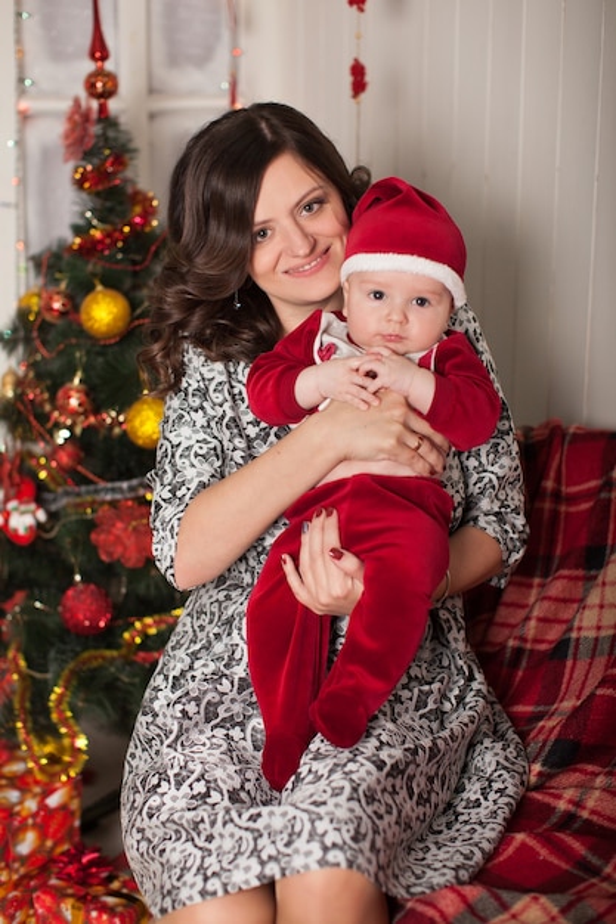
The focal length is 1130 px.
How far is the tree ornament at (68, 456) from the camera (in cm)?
270.7
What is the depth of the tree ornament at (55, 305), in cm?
270.7
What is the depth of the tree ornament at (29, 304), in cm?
279.1
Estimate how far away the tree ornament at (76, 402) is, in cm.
263.7
